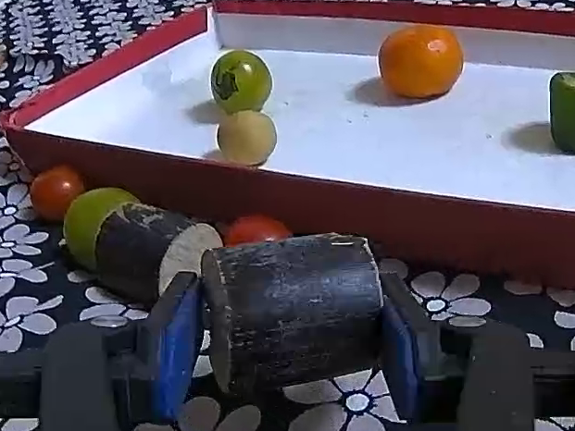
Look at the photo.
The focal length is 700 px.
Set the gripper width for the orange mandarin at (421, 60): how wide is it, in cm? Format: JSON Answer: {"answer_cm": 4.5}
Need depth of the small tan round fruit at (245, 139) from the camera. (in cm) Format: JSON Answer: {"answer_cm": 31.2}
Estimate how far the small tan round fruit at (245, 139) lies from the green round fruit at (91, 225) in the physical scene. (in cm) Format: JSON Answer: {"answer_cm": 9.0}
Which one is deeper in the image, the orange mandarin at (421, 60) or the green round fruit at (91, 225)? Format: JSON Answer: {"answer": "orange mandarin"}
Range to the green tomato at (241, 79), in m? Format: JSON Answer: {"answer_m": 0.358}
